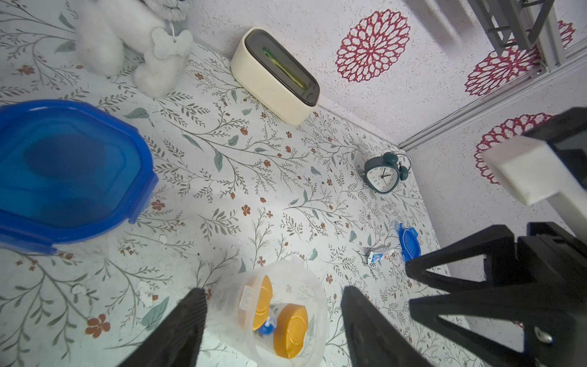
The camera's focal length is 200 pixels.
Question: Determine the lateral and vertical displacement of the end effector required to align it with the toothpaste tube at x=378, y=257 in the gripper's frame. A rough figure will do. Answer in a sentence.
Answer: The gripper should go 9 in to the right and 10 in down.

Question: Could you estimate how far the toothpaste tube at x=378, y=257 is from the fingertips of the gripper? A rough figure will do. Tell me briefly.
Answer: 17 in.

